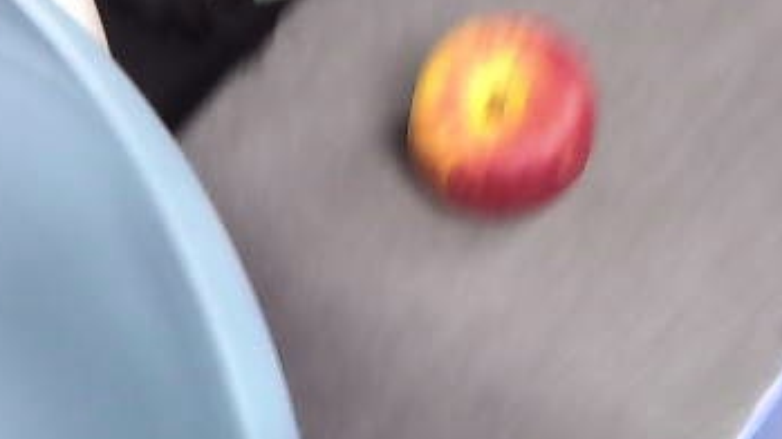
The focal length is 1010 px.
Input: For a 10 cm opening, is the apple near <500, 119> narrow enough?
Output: yes
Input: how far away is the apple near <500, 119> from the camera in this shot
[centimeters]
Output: About 39.9 cm from the camera.
